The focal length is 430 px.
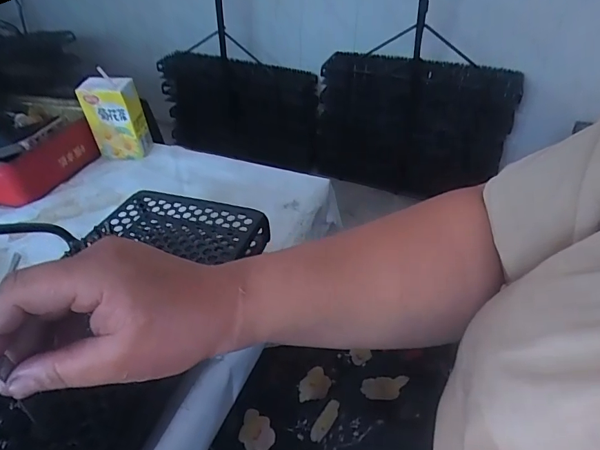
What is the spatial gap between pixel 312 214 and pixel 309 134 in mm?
1017

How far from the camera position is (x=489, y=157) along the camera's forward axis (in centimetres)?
135.2

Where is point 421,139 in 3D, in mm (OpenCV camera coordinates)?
(388, -272, 1366)

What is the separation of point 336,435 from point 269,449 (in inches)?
3.66

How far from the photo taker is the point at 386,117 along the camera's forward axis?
1364mm

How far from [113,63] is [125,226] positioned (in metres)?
1.344

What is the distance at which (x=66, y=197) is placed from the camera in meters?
0.532

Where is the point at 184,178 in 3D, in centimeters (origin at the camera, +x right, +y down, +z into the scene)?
(-15.5, -6.2, 57.4)

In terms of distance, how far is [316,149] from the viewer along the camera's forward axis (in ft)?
4.983

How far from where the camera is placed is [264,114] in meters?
1.438

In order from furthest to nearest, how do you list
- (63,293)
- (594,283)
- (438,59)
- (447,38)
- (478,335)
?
(438,59), (447,38), (478,335), (63,293), (594,283)

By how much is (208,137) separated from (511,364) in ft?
5.030

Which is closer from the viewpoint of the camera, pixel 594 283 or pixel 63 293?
pixel 594 283

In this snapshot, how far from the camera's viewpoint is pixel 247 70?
144.2 cm

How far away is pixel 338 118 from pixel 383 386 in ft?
3.907

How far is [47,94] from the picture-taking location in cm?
65.4

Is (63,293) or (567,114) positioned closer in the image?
(63,293)

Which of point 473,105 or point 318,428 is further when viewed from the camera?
point 473,105

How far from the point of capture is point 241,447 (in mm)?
382

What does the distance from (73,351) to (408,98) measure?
1258 millimetres

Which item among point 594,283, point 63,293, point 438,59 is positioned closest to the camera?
point 594,283

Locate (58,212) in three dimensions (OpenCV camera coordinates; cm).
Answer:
(-29.1, -1.5, 51.8)

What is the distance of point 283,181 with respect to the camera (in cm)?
56.5
